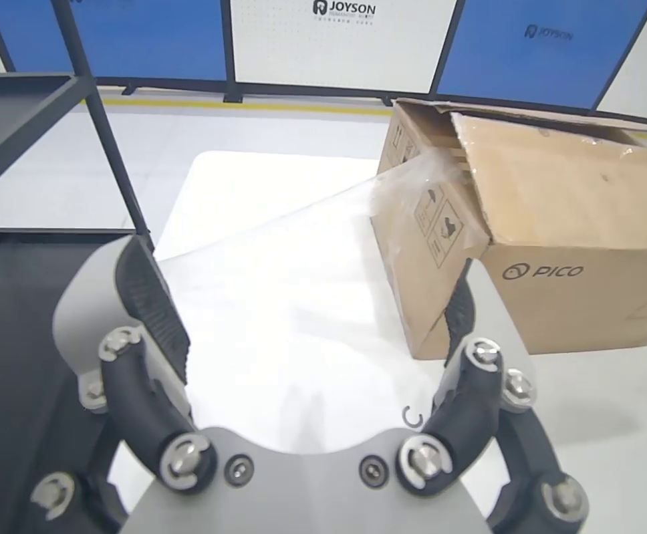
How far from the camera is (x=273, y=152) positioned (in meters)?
1.815

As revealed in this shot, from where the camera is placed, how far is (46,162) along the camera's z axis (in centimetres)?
149.6

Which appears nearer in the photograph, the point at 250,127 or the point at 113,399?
the point at 113,399

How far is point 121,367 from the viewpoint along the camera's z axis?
72mm

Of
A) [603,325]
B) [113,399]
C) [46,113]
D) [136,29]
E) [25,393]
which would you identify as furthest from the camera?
[136,29]

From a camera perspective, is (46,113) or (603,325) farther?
(46,113)

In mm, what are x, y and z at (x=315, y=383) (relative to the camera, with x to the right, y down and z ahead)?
(-7, 107, 298)

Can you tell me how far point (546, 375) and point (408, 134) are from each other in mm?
279

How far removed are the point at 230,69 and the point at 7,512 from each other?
2437mm

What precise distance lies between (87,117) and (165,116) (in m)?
0.478

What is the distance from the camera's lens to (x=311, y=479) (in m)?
0.060

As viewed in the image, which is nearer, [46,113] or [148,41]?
[46,113]

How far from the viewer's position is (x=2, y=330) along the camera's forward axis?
525 millimetres

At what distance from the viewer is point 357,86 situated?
232.0cm

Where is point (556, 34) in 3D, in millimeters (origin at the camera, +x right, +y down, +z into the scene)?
(1690, -1675, 2142)

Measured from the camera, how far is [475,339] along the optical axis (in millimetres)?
90

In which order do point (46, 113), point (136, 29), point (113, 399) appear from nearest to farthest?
point (113, 399) → point (46, 113) → point (136, 29)

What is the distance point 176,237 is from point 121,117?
2.081m

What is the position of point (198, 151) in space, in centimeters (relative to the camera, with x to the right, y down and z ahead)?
(-70.7, -65.8, 173.5)

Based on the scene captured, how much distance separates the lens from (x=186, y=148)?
174.8 centimetres

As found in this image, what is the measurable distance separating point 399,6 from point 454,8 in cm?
37.7

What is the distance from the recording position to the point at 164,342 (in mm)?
93

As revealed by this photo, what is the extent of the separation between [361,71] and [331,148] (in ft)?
2.627
